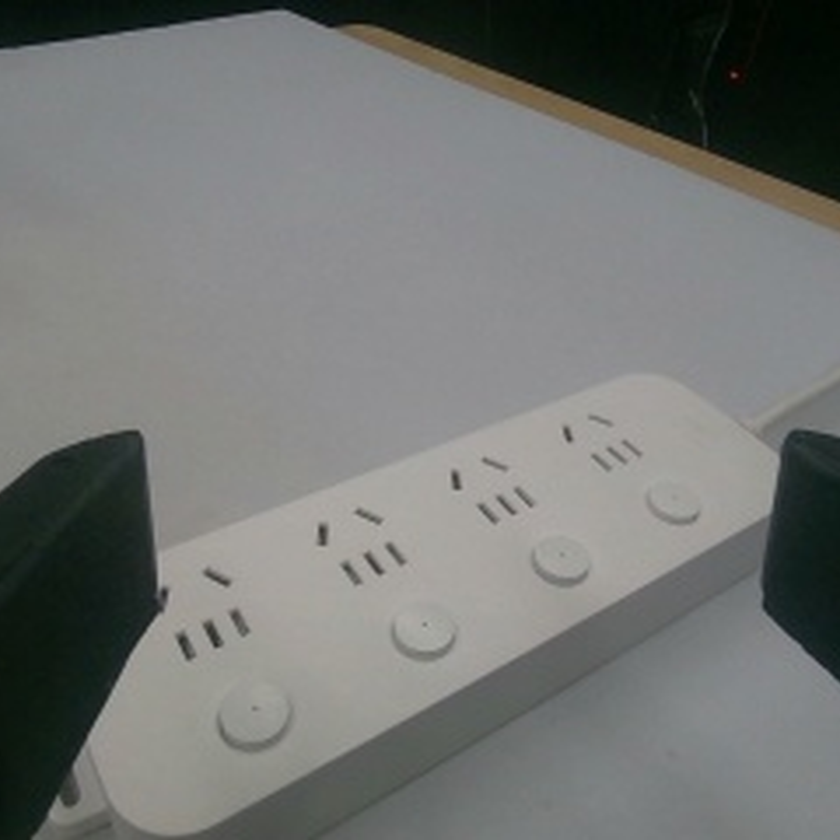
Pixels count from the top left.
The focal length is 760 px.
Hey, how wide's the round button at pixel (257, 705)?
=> 1.4 centimetres wide.
